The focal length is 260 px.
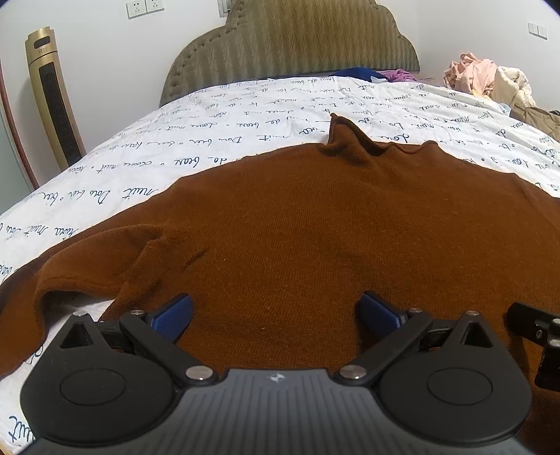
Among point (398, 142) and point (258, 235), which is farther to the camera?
point (398, 142)

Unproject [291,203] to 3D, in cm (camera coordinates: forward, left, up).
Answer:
(21.8, -1.3, 2.4)

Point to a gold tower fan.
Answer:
(52, 94)

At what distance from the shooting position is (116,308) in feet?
0.425

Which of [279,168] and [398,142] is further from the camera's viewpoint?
[398,142]

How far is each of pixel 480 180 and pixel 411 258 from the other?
0.590 ft

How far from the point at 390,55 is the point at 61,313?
226.8cm

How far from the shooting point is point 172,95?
1027 mm

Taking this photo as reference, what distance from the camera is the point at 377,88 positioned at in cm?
56.2

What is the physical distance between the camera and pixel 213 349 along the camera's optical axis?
0.123 m

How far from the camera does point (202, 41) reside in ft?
3.157

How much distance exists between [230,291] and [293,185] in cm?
12.6

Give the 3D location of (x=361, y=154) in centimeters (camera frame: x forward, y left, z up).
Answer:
(26.6, -9.3, 8.4)

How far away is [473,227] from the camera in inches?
6.88

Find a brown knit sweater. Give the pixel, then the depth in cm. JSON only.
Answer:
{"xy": [315, 224], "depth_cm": 19.5}

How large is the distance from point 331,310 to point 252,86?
2.304 feet

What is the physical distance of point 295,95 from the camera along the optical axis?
0.566 meters

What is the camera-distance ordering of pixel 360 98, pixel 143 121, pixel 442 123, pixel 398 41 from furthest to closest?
pixel 398 41
pixel 143 121
pixel 360 98
pixel 442 123

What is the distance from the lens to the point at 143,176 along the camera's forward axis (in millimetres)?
291
